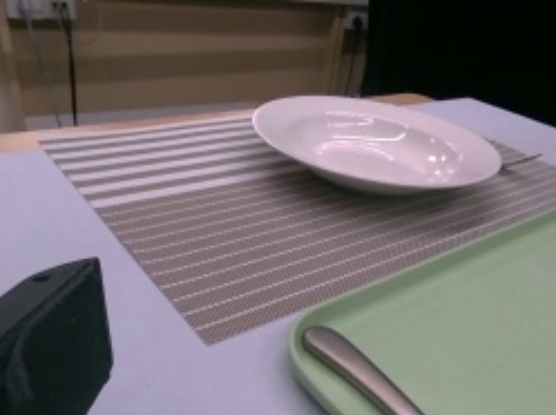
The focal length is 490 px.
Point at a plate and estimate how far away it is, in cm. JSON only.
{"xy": [378, 148], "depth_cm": 47.4}
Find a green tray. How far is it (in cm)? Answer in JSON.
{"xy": [470, 326], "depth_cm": 26.4}
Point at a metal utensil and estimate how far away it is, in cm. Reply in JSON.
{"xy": [329, 346], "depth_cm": 22.5}
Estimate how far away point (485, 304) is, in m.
0.283
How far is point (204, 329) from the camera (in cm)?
24.1
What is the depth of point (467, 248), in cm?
31.8
